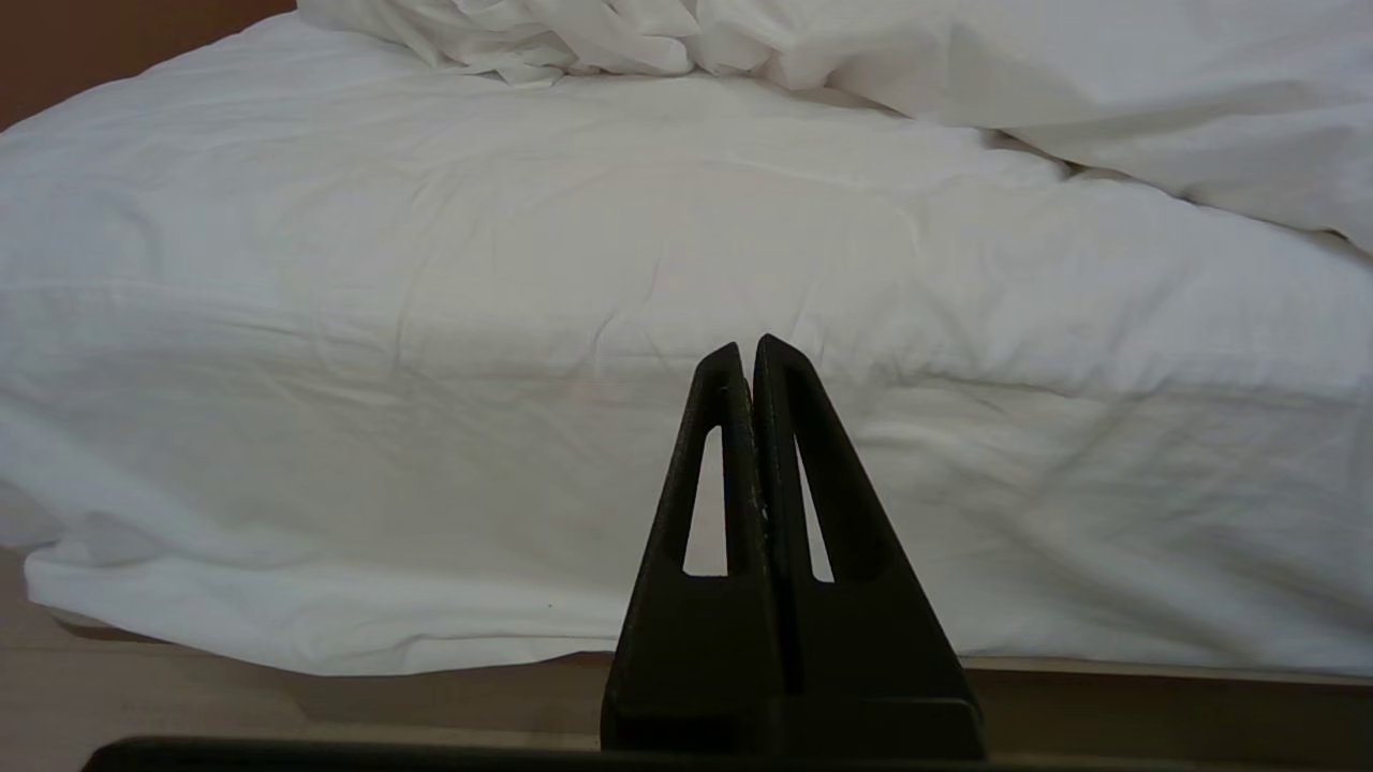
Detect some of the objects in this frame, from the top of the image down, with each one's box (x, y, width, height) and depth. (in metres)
1. white blanket: [300, 0, 1073, 252]; 0.418 m
2. white bed sheet: [0, 16, 1373, 658]; 0.385 m

